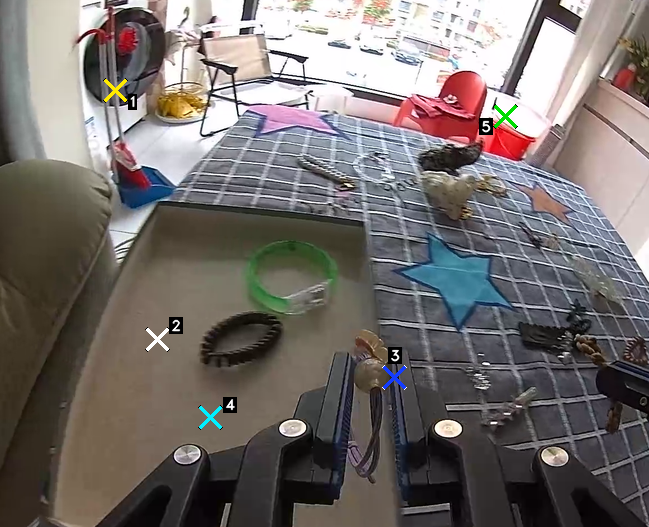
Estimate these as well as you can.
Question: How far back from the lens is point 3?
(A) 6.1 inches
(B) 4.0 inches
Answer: B

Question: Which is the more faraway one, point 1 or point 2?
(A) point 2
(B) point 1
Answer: B

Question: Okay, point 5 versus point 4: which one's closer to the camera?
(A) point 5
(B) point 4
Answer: B

